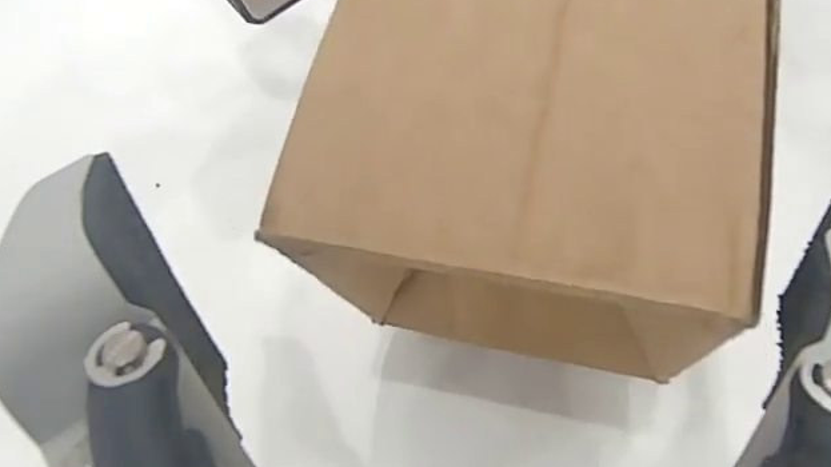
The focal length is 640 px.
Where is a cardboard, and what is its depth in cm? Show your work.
Position in the image: (527, 148)
Endpoints: (322, 37), (772, 127)
Apparent span = sqrt((772 - 322)^2 + (127 - 37)^2) = 459 px
Actual span: about 7.8 cm
Distance from the camera = focal length * actual span / apparent span = 640 * 7.8 / 459 = 10.9 cm
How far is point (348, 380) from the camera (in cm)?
18.1
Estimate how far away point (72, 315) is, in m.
0.080
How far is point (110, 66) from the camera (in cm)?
24.8
